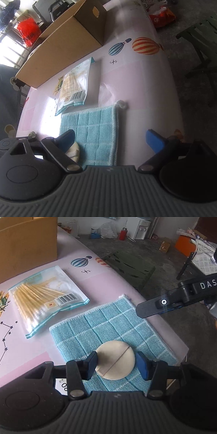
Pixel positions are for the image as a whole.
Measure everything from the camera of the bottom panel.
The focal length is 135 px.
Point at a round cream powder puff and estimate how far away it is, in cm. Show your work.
Pixel: (116, 359)
Edges: (114, 380), (116, 340)
Size in pixels = sqrt((116 - 114)**2 + (380 - 340)**2) = 40 px
Actual size ~ 4.7 cm
Depth = focal length * actual size / size in pixels = 135 * 4.7 / 40 = 15.9 cm
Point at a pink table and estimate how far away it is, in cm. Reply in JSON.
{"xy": [31, 344], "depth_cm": 16.4}
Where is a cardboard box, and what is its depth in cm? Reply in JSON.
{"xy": [13, 247], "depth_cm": 17.4}
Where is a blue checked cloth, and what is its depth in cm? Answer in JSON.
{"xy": [98, 324], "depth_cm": 18.5}
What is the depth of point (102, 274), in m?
0.28
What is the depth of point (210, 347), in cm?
92.5
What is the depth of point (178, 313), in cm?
103.3
